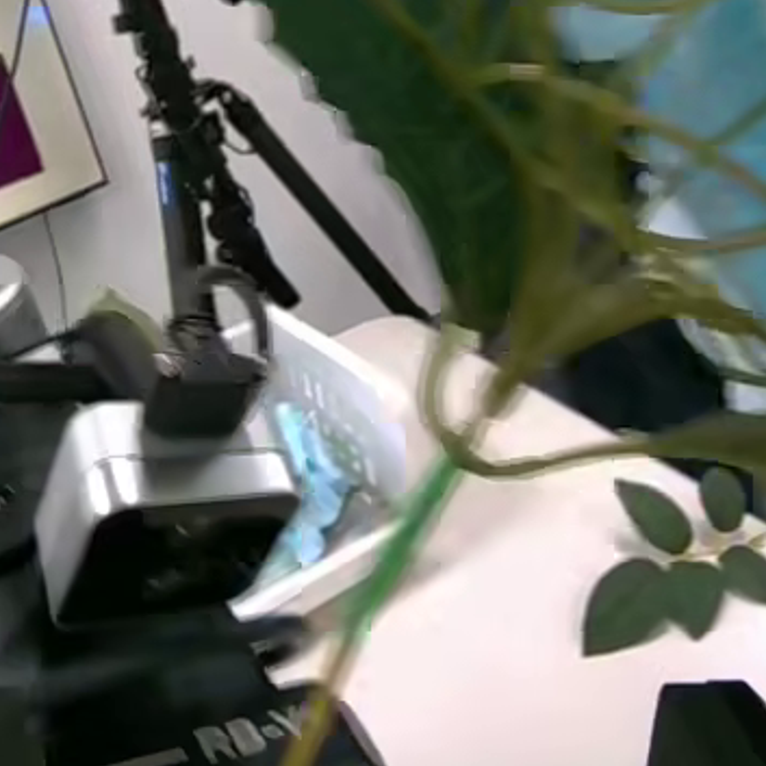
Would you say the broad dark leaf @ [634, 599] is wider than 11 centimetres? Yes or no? No
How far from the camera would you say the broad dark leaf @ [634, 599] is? 20.1 inches
